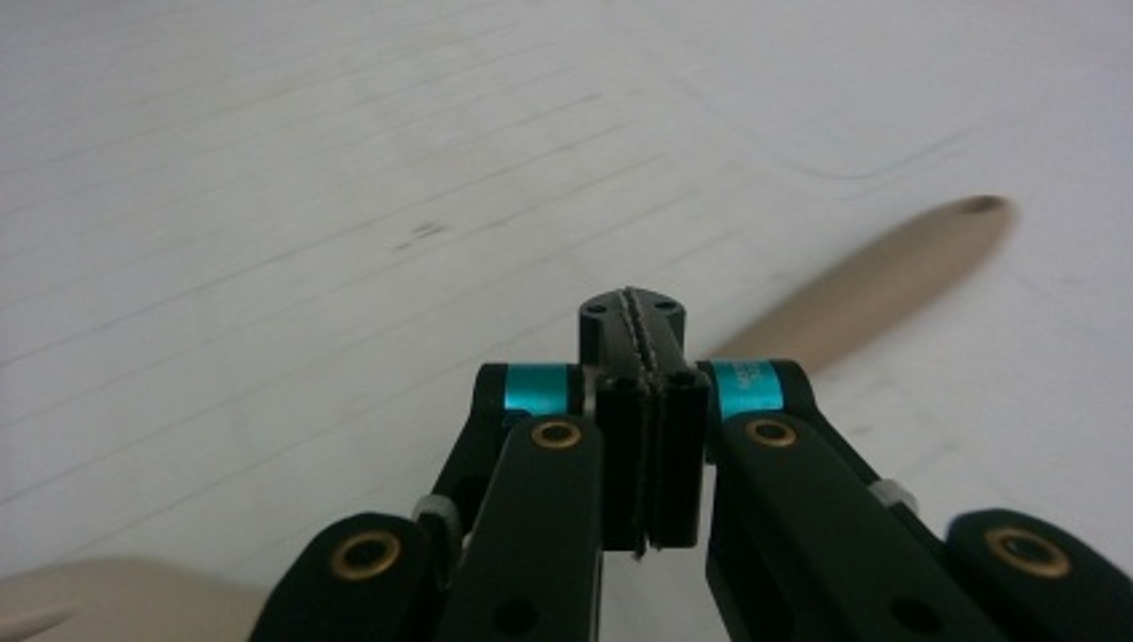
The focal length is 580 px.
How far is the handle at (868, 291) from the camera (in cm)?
16.8
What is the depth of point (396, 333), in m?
0.15
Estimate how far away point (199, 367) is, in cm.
14.4
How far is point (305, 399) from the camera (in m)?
0.14
